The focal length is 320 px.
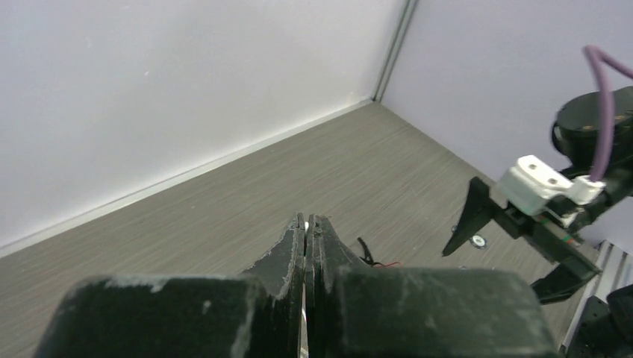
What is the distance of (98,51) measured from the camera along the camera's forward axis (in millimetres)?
458

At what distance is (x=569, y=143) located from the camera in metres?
0.315

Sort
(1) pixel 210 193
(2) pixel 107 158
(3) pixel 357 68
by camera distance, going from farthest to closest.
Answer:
(3) pixel 357 68 > (1) pixel 210 193 > (2) pixel 107 158

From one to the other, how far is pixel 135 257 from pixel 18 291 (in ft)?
0.514

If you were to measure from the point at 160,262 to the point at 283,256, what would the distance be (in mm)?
538

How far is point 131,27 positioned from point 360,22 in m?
0.545

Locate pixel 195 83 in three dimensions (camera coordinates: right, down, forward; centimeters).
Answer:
(-22.5, -17.9, 59.9)

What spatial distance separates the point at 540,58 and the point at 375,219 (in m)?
0.530

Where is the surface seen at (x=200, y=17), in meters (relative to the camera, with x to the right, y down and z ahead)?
(-0.191, -0.268, 0.528)

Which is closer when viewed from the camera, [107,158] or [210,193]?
[107,158]

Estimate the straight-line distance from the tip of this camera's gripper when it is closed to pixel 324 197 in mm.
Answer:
571

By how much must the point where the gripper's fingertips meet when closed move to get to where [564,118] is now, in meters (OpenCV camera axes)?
(0.249, -0.079, 0.167)

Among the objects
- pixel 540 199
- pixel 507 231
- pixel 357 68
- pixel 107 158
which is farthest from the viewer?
pixel 357 68

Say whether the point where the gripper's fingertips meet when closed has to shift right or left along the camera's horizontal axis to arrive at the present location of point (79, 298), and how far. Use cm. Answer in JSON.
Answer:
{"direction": "left", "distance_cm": 2.1}

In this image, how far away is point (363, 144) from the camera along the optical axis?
0.883m

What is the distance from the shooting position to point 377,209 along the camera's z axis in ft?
2.368

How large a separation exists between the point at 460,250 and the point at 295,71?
546 millimetres

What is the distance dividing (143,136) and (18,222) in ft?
0.786

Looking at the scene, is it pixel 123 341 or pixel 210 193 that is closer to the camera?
pixel 123 341

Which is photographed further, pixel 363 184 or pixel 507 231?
pixel 363 184

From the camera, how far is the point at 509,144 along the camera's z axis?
0.849m

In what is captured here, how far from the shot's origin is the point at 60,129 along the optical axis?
0.487 meters

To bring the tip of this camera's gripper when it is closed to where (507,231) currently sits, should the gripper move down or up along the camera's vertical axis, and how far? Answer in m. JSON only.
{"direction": "down", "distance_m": 0.044}

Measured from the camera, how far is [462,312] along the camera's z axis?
3.2cm

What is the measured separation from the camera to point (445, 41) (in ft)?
2.838

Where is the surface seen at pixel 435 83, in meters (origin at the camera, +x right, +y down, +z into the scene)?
(0.345, -0.278, 0.932)

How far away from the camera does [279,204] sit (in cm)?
68.3
